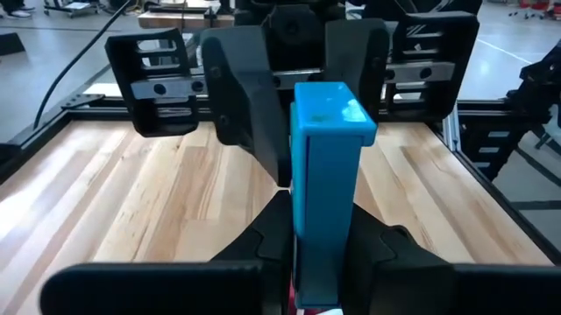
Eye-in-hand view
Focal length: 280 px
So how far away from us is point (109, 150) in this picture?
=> It's roughly 19.8 in from the lens.
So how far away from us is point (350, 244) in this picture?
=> It's roughly 2.9 in from the lens.
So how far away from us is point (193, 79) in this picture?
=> It's roughly 6.0 in from the lens.
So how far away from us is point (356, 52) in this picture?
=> It's roughly 5.3 in from the lens.
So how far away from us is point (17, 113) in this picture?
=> It's roughly 90.0 in from the lens.
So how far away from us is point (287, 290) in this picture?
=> It's roughly 2.9 in from the lens.
